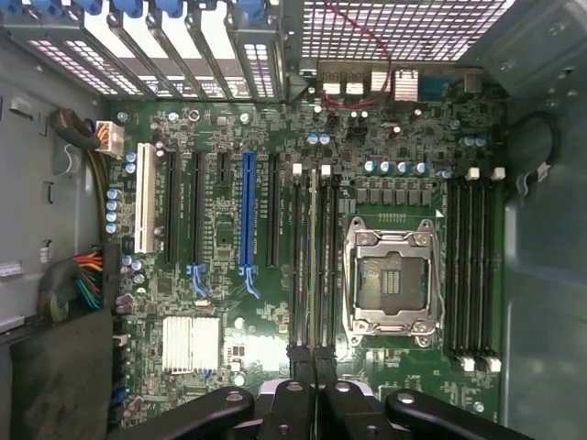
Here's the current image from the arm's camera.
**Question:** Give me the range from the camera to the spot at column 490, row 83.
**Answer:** 11.5in

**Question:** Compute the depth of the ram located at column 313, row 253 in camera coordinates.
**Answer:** 11.3in

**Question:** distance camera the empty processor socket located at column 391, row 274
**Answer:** 11.4in

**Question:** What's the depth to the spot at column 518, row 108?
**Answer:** 10.8in

